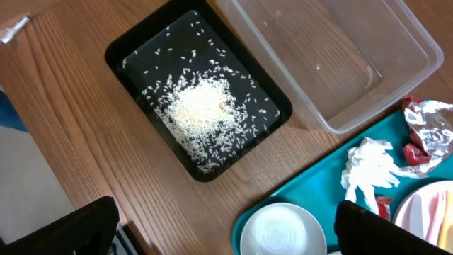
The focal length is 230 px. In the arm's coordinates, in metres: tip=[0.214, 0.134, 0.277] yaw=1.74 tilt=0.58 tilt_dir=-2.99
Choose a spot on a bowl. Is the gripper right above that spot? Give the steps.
Bowl: pixel (282, 231)
Spot straight below the gripper: (224, 169)
Offset right in the image ≈ 0.092 m
Offset up in the image ≈ -0.096 m
Image right, in the arm's axes = (cos(yaw), sin(yaw)) = (cos(1.74), sin(1.74)) = (-0.168, 0.986)
Image up, in the arm's axes = (-sin(yaw), cos(yaw)) = (-0.986, -0.168)
Move = offset right × image right + offset up × image up = 0.092 × (-0.168, 0.986) + (-0.096) × (-0.986, -0.168) = (0.079, 0.107) m
Target = tip + move = (0.214, 0.134) + (0.079, 0.107) = (0.293, 0.241) m
Length of the move = √(0.079² + 0.107²) = 0.133 m
Lined up (within 0.02 m)? 0.133 ≥ 0.02, so no
